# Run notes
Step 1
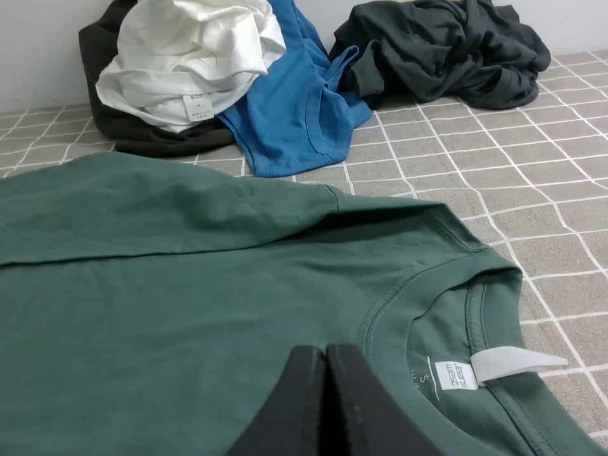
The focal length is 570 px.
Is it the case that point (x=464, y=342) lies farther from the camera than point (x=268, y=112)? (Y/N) N
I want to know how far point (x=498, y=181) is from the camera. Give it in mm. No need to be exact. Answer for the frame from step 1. Roughly 497 mm
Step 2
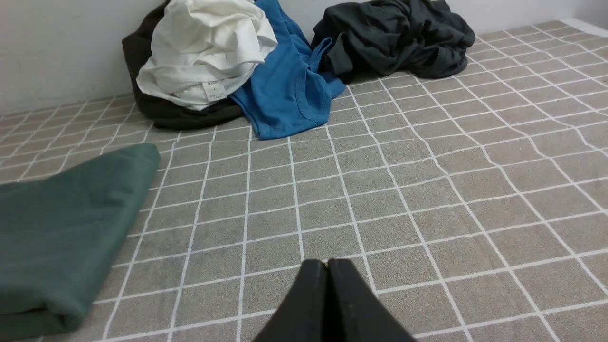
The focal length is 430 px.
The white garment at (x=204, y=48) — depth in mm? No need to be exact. Roughly 590 mm
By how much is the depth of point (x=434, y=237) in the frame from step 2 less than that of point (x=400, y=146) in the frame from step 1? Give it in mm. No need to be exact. 214 mm
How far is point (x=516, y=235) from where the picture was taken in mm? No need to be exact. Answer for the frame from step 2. Roughly 346 mm
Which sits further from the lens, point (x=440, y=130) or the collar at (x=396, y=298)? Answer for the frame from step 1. Point (x=440, y=130)
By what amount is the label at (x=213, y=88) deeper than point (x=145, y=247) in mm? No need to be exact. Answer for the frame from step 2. Roughly 191 mm
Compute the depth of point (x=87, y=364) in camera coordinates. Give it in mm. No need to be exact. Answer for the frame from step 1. Roughly 356 mm
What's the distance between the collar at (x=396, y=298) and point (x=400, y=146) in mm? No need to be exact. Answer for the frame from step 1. Roughly 235 mm
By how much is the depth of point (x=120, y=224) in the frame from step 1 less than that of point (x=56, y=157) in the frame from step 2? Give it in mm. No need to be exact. 121 mm
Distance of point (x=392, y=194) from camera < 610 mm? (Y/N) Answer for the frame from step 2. Y
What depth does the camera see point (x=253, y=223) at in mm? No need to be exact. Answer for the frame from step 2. Roughly 406 mm
